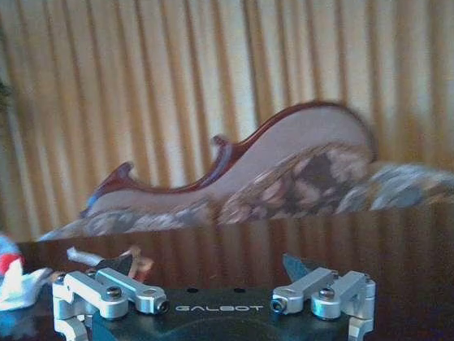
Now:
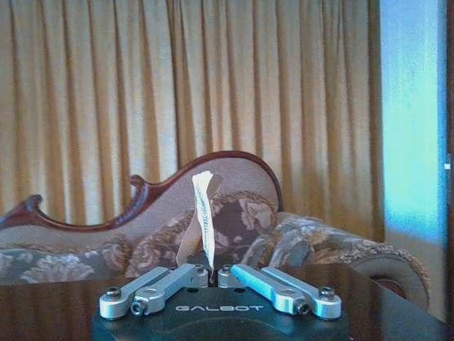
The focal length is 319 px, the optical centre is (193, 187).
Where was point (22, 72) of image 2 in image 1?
[101, 48]
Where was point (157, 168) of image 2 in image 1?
[237, 127]
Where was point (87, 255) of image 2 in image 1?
[177, 214]
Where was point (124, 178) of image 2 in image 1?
[205, 140]
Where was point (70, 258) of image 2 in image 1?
[162, 218]
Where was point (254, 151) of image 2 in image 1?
[340, 100]
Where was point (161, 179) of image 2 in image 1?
[241, 137]
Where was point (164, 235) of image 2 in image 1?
[251, 192]
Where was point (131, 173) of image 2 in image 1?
[211, 135]
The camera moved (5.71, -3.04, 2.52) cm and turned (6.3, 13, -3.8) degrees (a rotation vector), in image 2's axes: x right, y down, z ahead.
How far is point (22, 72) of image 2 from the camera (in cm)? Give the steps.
Same point in image 1: (101, 48)
Lens distortion: small
Corrected for the turn = (101, 48) rotated by (-6.3, -13, 3.8) degrees = (31, 69)
Disparity in x = 31 - 22 = 9 px, too small to triangulate
Estimated depth ~ 217.3 cm
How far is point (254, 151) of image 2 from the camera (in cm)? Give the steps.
Same point in image 1: (340, 100)
Lens distortion: small
Corrected for the turn = (340, 100) rotated by (-6.3, -13, 3.8) degrees = (261, 148)
Disparity in x = 261 - 254 = 7 px, too small to triangulate
Estimated depth ~ 235.2 cm
